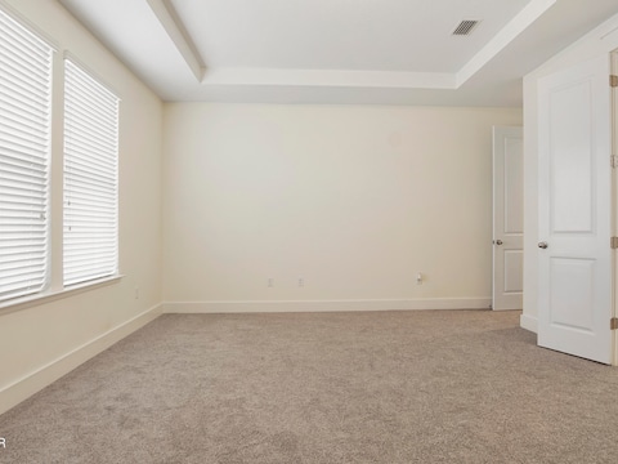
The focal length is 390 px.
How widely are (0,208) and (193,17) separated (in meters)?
2.16

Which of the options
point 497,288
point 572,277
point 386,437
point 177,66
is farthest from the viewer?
point 497,288

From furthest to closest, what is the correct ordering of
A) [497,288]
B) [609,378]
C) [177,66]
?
[497,288] → [177,66] → [609,378]

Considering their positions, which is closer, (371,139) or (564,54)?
(564,54)

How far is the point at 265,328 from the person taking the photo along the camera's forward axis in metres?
4.34

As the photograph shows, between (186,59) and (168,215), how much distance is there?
208cm

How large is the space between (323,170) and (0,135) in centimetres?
342

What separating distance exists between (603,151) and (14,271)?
431 cm

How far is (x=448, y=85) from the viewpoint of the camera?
14.9 feet

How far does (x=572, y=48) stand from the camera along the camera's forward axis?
3.35 m

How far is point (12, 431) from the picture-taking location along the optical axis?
222 cm

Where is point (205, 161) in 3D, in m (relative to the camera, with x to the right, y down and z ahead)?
(-1.35, -0.92, 5.24)

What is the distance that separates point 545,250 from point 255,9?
10.9ft

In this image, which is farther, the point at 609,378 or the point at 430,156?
the point at 430,156

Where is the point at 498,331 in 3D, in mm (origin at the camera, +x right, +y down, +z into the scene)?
(2020, 1058, 3965)

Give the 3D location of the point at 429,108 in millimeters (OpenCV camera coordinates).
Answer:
(1658, -1684, 5194)

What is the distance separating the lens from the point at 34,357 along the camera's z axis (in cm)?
275

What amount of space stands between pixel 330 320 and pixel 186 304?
1.95 metres

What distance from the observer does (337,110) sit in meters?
5.21

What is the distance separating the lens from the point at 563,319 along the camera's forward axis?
3.21m

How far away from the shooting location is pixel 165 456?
1.90 m

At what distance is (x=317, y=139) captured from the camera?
17.1 feet
